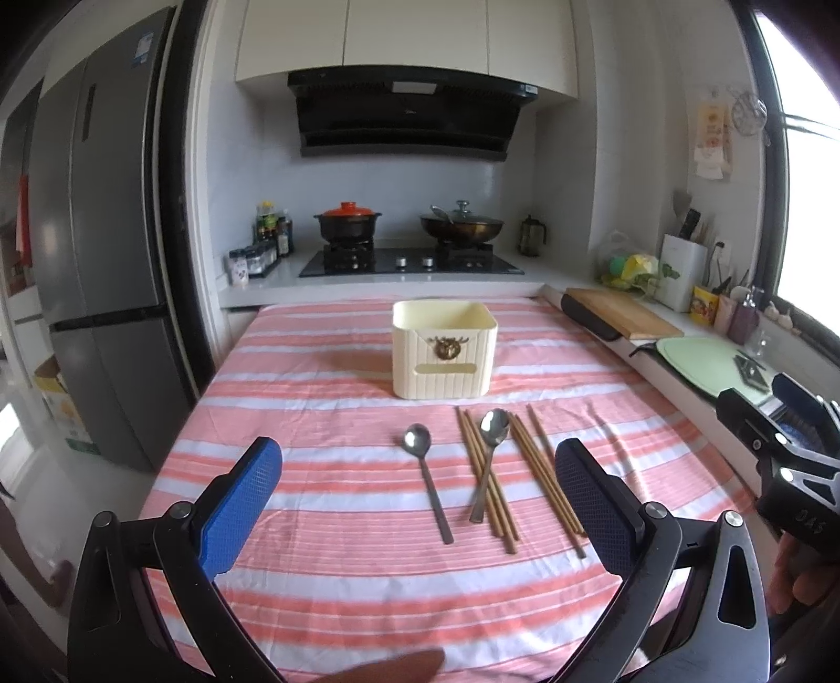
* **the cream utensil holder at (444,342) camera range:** 477 mm
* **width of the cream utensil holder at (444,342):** 156 mm
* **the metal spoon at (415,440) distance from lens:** 419 mm
